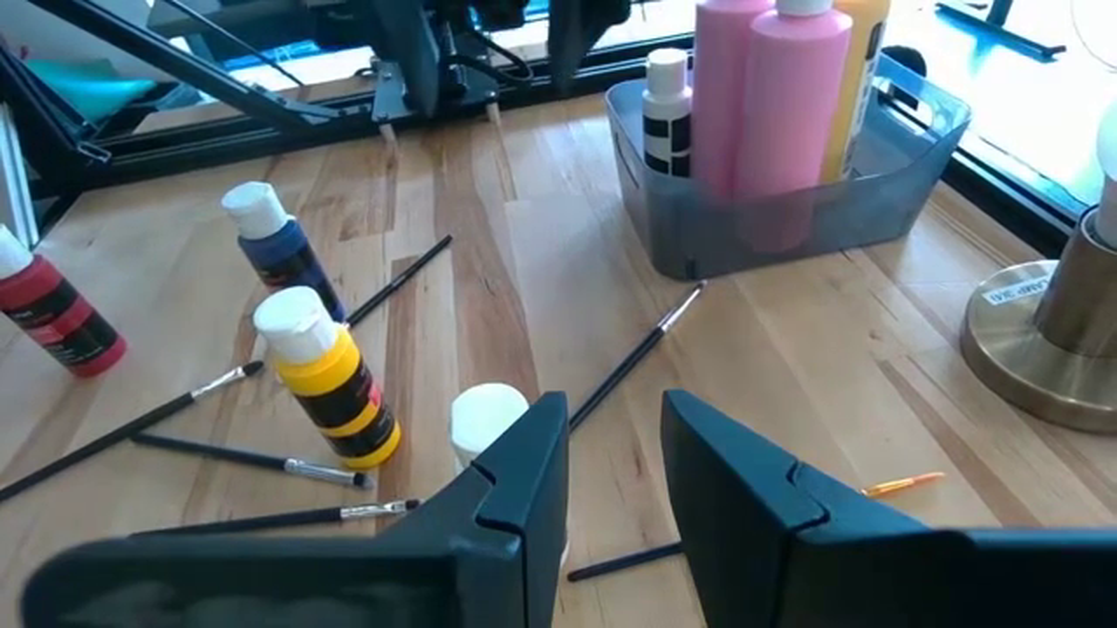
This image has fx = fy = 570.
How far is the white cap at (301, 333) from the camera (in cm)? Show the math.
Actual size ≈ 3.2 cm
Edges: (275, 294), (318, 358)
Size in pixels = √((318 - 275)² + (358 - 294)²) = 77 px
Depth = focal length · actual size / size in pixels = 570 · 3.2 / 77 = 23.7 cm
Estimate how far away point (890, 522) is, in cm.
6.1
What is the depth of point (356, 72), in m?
0.696
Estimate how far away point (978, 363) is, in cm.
28.5
